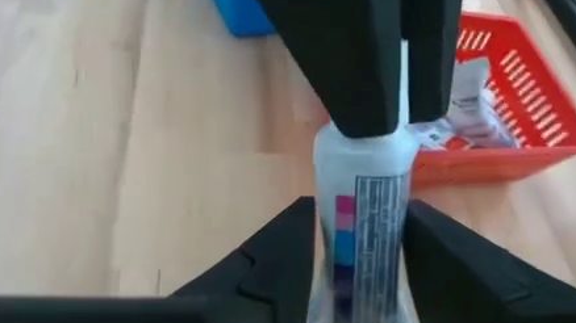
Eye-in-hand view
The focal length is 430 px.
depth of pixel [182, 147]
Around 241 millimetres
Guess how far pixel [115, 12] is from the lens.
Around 284 millimetres
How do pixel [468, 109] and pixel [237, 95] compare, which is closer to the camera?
Pixel [468, 109]
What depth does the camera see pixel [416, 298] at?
Around 93 millimetres
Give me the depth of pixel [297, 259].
Around 75 millimetres
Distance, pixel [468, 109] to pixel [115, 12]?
Around 229 millimetres
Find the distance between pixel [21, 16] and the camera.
Around 266 millimetres
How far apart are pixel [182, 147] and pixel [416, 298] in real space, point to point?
Around 175 millimetres
